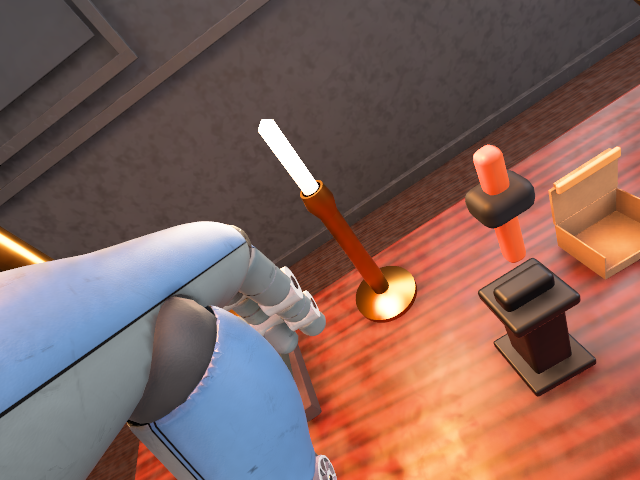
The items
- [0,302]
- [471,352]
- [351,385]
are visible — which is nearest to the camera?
[0,302]

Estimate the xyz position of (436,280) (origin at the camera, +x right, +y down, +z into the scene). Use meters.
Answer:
(0.246, 0.085, 0.762)

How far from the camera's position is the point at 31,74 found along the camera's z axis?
141.5 cm

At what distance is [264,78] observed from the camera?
1.725 meters

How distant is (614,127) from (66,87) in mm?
1913

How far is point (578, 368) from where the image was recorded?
524mm

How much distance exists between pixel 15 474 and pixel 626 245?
2.607ft

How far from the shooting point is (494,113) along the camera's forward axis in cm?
210.3

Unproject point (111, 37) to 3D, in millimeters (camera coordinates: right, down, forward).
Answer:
(-808, -785, 1401)

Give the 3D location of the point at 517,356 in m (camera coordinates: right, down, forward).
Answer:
(0.314, 0.185, 0.574)

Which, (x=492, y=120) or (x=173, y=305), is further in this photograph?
(x=492, y=120)

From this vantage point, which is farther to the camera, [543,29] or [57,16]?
[543,29]

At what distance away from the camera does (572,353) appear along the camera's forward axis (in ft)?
1.770

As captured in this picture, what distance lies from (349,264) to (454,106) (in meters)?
1.093

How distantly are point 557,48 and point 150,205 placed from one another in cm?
243.0

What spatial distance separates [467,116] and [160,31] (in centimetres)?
167.1

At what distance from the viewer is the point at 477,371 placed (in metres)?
0.607

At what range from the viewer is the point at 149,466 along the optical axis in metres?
0.831

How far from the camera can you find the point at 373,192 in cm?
226.3

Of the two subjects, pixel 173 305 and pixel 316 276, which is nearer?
pixel 173 305

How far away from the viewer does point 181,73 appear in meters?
1.620

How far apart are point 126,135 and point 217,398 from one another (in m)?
1.898

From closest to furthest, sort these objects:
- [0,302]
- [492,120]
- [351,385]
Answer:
[0,302] < [351,385] < [492,120]
